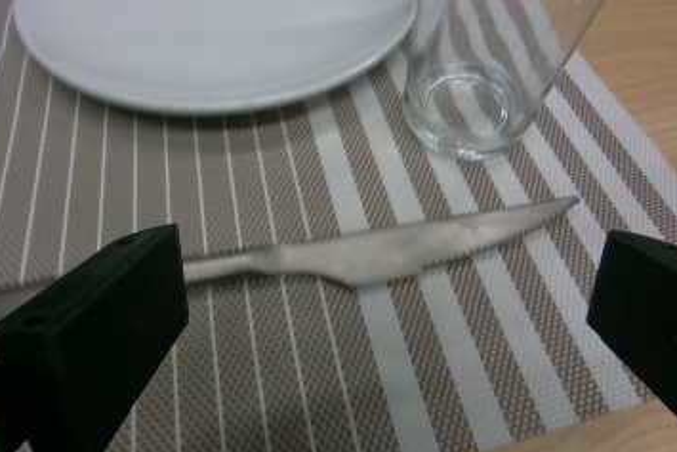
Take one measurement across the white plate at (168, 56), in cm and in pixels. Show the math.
Real span ≈ 15.1 cm
Edges: (35, 57), (382, 57)
Span in pixels = 382 - 35 = 347 px
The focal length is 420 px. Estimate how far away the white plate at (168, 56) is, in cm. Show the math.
Distance from the camera = focal length * real span / span in pixels = 420 * 15.1 / 347 = 18.3 cm
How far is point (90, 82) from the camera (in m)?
0.172
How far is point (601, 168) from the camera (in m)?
0.181
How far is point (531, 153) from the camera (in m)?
0.184
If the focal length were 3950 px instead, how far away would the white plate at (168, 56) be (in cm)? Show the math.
Distance from the camera = focal length * real span / span in pixels = 3950 * 15.1 / 347 = 171.9 cm
